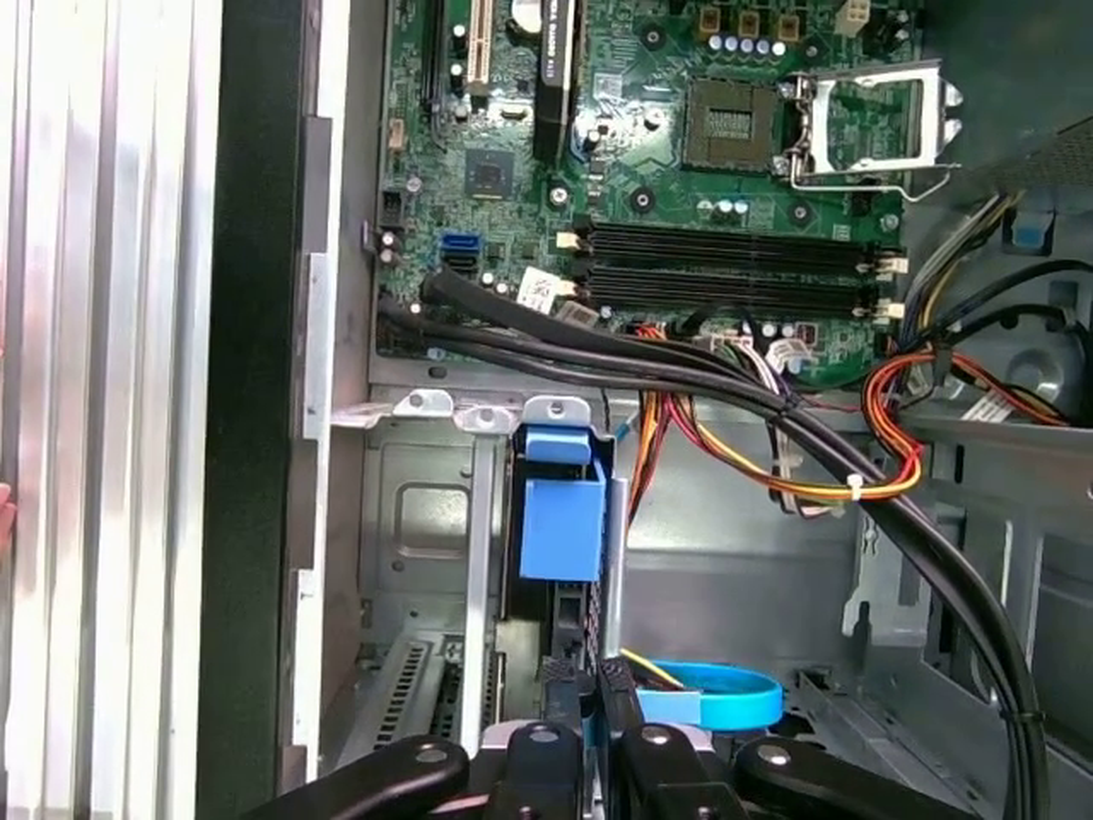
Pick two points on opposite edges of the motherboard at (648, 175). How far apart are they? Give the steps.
Physical size ≈ 24.4 cm
Endpoints: (383, 157), (900, 194)
Size in pixels = √((900 − 383)² + (194 − 157)²) = 518 px
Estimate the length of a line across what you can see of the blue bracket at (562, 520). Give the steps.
Physical size ≈ 4.0 cm
Endpoints: (560, 579), (567, 427)
Size in pixels = √((567 − 560)² + (579 − 427)²) = 152 px
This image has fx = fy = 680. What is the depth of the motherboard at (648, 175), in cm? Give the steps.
Distance = focal length × physical size / size in pixels = 680 × 24.4 / 518 = 32.0 cm
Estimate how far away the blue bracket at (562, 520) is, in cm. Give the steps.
Distance = focal length × physical size / size in pixels = 680 × 4.0 / 152 = 17.9 cm
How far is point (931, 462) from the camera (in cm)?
29.2
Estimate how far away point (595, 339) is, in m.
0.24
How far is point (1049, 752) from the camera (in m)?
0.22
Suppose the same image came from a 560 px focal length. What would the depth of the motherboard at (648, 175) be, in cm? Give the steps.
Distance = focal length × physical size / size in pixels = 560 × 24.4 / 518 = 26.4 cm
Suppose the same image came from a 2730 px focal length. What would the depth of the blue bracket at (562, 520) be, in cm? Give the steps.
Distance = focal length × physical size / size in pixels = 2730 × 4.0 / 152 = 71.8 cm
